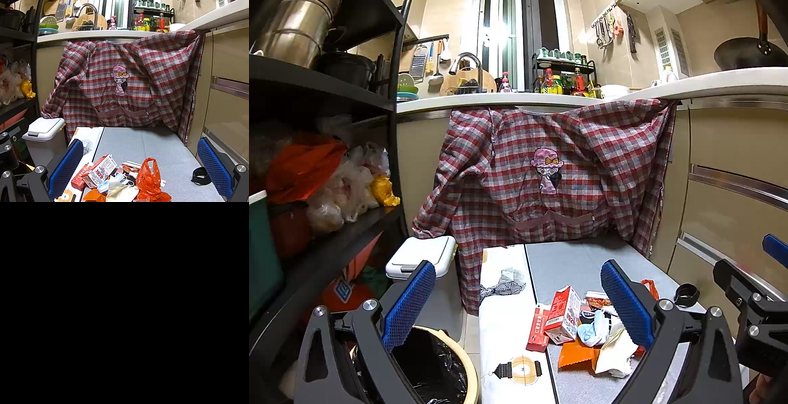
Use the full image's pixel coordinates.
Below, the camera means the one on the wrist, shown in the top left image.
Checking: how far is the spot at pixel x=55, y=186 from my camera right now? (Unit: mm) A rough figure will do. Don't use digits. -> sixty-six millimetres
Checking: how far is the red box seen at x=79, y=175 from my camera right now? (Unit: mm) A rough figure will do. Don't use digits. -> three hundred fifty-one millimetres
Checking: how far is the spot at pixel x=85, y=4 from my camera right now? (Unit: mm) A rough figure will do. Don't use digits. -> nine hundred eighteen millimetres
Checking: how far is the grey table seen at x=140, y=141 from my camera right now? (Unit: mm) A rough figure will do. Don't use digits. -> six hundred eight millimetres
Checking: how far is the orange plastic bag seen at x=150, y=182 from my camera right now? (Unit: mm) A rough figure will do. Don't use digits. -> two hundred fifty-five millimetres
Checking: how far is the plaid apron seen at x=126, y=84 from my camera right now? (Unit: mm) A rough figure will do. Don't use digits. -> six hundred eighty millimetres
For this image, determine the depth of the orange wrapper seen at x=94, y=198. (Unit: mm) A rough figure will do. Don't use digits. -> two hundred sixty-one millimetres
